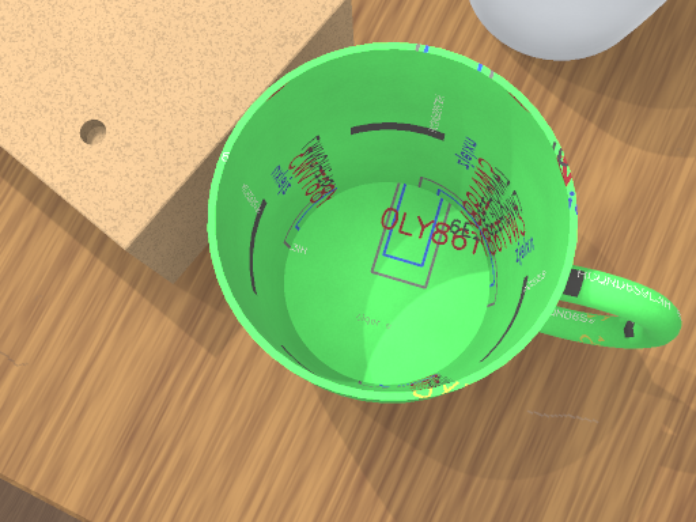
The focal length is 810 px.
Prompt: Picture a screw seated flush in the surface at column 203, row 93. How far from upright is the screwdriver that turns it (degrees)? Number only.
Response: 0

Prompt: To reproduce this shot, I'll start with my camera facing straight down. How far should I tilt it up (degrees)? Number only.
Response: 12

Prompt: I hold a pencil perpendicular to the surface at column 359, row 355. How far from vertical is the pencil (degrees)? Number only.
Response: 0

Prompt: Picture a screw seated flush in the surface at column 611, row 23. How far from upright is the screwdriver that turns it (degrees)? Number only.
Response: 83

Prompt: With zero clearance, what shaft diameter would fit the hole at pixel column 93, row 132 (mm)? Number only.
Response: 8

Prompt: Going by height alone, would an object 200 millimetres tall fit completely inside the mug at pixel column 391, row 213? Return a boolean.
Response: false

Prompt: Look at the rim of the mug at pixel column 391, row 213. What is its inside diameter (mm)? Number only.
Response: 88

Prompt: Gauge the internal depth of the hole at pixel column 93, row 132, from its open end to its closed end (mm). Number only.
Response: 6

